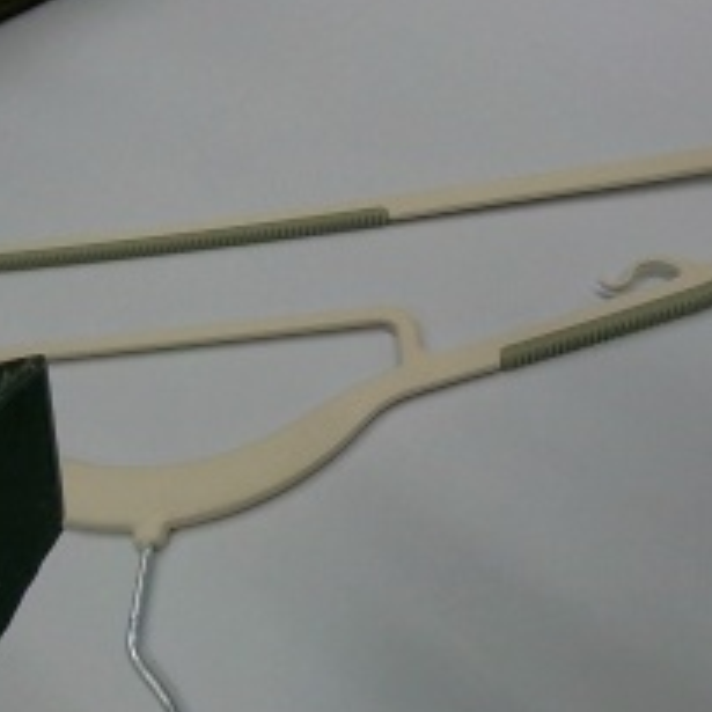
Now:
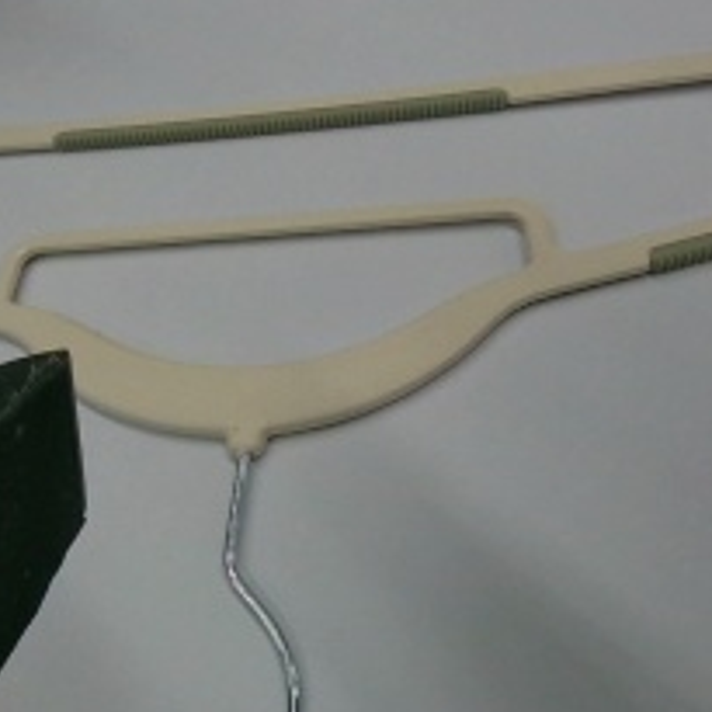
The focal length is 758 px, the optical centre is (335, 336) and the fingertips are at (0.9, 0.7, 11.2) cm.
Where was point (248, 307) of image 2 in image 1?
[157, 411]
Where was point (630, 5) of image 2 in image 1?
[495, 129]
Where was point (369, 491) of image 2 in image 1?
[258, 574]
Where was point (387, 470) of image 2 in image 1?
[274, 554]
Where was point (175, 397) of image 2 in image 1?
[88, 497]
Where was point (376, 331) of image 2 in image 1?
[269, 429]
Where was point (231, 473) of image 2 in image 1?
[135, 563]
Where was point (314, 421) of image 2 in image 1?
[212, 512]
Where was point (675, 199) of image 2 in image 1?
[526, 303]
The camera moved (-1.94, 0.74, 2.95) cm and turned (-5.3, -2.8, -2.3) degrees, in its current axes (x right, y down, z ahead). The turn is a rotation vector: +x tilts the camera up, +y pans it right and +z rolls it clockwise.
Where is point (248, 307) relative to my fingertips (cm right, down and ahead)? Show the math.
Same point in image 1: (157, 411)
Lens distortion: small
Corrected for the turn = (157, 411) rotated by (5.3, 2.8, 2.3) degrees = (195, 334)
Parallax in x = 195 - 248 = -53 px
Pixels from centre = 195 - 335 = -140 px
Depth = (focal length × move right - pixels from centre × move ahead) / parallax = (758 × (-1.94) - (-140) × 2.95) / (-53) = (-1470.52 - (-413)) / (-53) = -1057.52 / (-53) = 20.0 cm
Right of the camera = (x - centre x) × depth / focal length = (248 - 335) × 20.0 / 758 = -2.3 cm
Down from the camera = (y - centre y) × depth / focal length = (307 - 336) × 20.0 / 758 = -0.8 cm
From the fingertips = (right, down, depth) - fingertips = (-2.3, -0.8, 20.0) - (0.9, 0.7, 11.2) = (-3.2, -1.5, 8.8) cm
Is that point where the fingertips would close? no
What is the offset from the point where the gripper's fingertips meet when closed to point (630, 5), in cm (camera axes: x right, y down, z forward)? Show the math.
Same point in image 1: (495, 129)
Lens distortion: small
Corrected for the turn = (495, 129) rotated by (5.3, 2.8, 2.3) degrees = (550, 56)
Parallax in x = 550 - 630 = -80 px
Pixels from centre = 550 - 335 = 215 px
Depth = (focal length × move right - pixels from centre × move ahead) / parallax = (758 × (-1.94) - 215 × 2.95) / (-80) = (-1470.52 - 634.25) / (-80) = -2104.77 / (-80) = 26.3 cm
Right of the camera ≈ 10.3 cm
Down from the camera ≈ -11.6 cm
From the fingertips = (right, down, depth) - fingertips = (10.3, -11.6, 26.3) - (0.9, 0.7, 11.2) = (9.4, -12.3, 15.1) cm
Is that point where the fingertips would close? no
